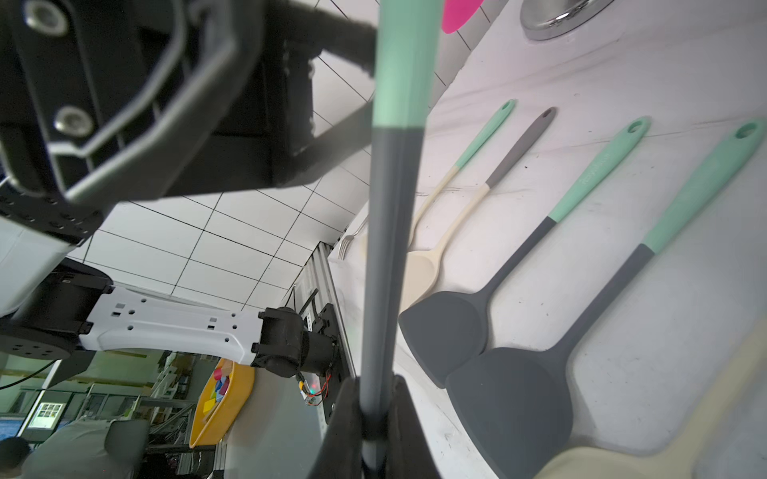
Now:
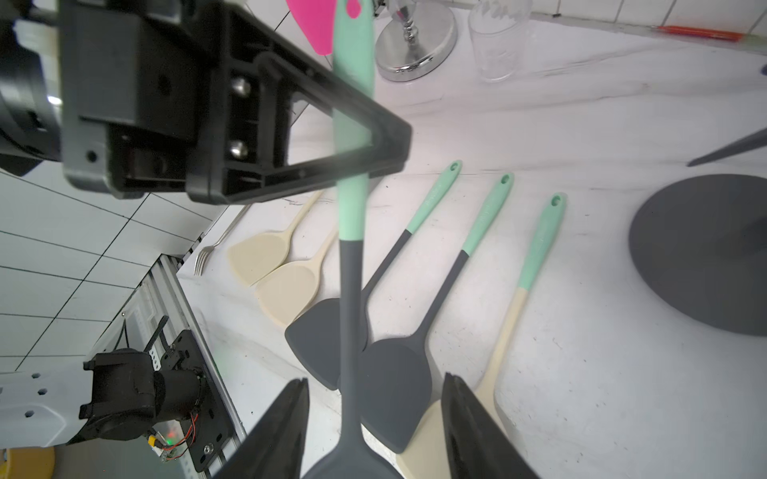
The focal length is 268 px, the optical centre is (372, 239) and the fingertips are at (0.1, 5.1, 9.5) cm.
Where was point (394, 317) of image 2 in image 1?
[525, 324]
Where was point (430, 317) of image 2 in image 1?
[577, 332]
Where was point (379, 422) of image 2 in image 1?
[492, 443]
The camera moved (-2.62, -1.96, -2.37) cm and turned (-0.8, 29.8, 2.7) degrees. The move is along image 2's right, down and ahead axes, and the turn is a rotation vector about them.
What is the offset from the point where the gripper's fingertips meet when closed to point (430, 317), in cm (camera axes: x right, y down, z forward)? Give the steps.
In image 1: (577, 332)
Lens distortion: small
With the camera's turn undone = (577, 332) rotated by (0.8, -29.8, -2.7) degrees = (410, 305)
Parallax in x = 410 - 430 = -20 px
Pixels from centre = 410 - 372 = 38 px
Depth = (focal length * move right - pixels from centre * move ahead) / parallax = (268 * (-2.62) - 38 * (-2.37)) / (-20) = (-702.16 - (-90.06)) / (-20) = -612.1 / (-20) = 30.6 cm
Right of the camera: about 6.6 cm
Down from the camera: about 8.3 cm
Offset = (right, down, depth) - fingertips = (6.6, 8.3, 30.6) - (0.1, 5.1, 9.5) = (6.5, 3.2, 21.1) cm
If I closed now, would that point be between the fingertips? no
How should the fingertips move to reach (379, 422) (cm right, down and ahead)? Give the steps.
In image 1: (492, 443)
Lens distortion: small
With the camera's turn undone = (492, 443) rotated by (0.8, -29.8, -2.7) degrees = (353, 417)
Parallax in x = 353 - 379 = -26 px
Pixels from centre = 353 - 372 = -19 px
Depth = (focal length * move right - pixels from centre * move ahead) / parallax = (268 * (-2.62) - (-19) * (-2.37)) / (-26) = (-702.16 - 45.03) / (-26) = -747.19 / (-26) = 28.7 cm
Right of the camera: about 0.7 cm
Down from the camera: about 18.3 cm
Offset = (right, down, depth) - fingertips = (0.7, 18.3, 28.7) - (0.1, 5.1, 9.5) = (0.6, 13.2, 19.2) cm
If I closed now, would that point be between the fingertips? no
